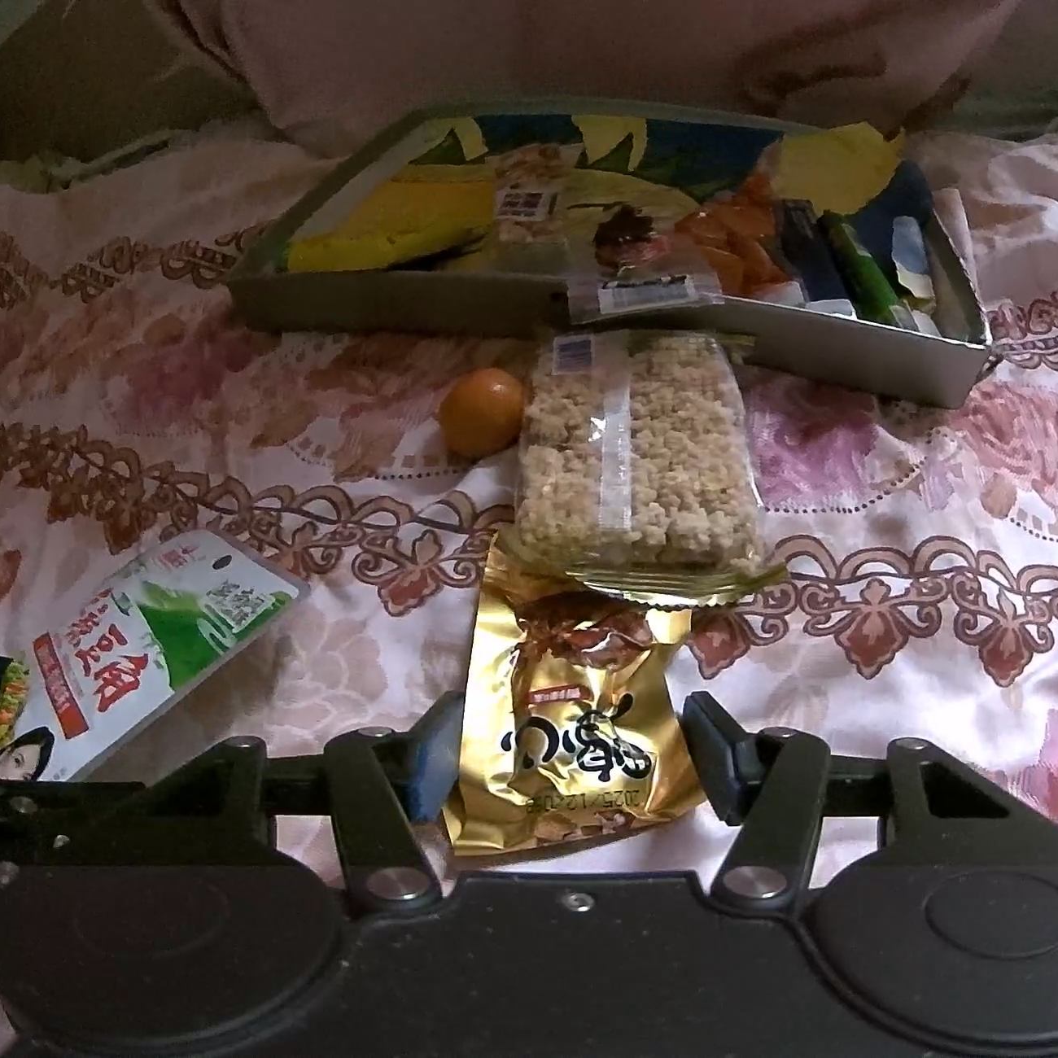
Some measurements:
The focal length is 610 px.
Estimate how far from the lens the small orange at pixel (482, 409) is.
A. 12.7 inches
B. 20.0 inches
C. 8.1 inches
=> C
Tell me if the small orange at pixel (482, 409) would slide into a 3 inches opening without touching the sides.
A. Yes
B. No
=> A
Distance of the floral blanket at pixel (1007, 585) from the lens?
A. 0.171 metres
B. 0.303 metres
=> A
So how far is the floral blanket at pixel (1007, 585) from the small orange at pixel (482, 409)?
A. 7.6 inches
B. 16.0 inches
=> A
